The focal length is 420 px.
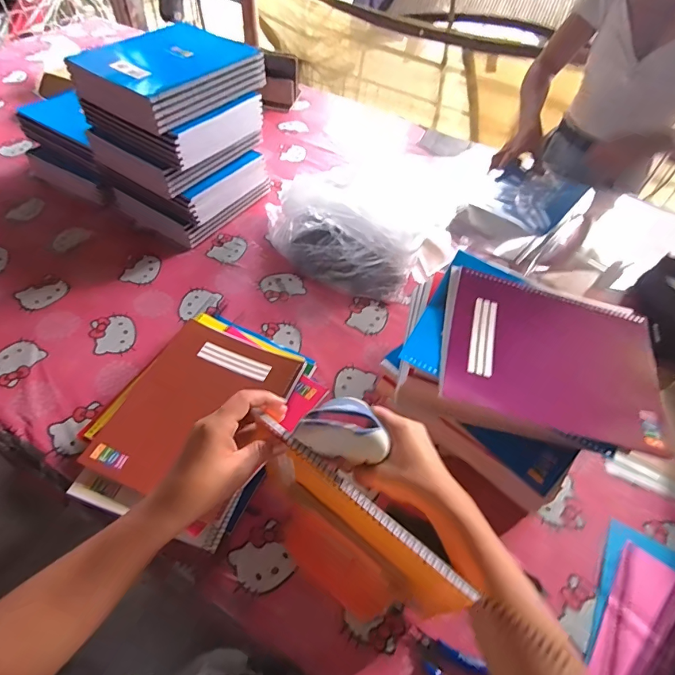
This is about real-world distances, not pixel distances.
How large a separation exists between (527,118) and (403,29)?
951 mm

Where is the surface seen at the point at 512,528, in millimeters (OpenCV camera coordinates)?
(235, 256, 568)

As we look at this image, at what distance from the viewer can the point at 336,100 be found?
1.26m

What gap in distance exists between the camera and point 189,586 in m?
0.49

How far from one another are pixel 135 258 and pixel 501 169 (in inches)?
33.20

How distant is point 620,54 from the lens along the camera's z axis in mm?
1030

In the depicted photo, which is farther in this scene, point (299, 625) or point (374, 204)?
point (374, 204)

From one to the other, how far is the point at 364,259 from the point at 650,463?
56.8 centimetres

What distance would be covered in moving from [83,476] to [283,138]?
953mm

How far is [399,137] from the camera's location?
1.20 meters

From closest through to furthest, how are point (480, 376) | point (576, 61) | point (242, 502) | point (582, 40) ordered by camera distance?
point (480, 376) < point (242, 502) < point (582, 40) < point (576, 61)

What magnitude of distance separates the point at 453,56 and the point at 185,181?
4.441ft

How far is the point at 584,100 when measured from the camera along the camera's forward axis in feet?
3.68

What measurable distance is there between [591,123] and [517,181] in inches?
10.77

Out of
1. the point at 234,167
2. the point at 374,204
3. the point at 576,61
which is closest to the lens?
the point at 234,167

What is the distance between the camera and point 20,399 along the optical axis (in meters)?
0.62

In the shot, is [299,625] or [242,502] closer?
[299,625]

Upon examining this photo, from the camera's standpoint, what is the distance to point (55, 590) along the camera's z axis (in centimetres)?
33.0

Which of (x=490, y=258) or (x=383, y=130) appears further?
(x=383, y=130)

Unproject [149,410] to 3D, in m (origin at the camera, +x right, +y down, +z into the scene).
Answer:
(-0.259, 0.100, 0.582)

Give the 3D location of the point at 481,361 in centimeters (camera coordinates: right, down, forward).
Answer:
(17.1, 2.8, 50.1)

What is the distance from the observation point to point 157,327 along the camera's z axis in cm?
72.5

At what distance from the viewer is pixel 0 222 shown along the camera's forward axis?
2.819ft
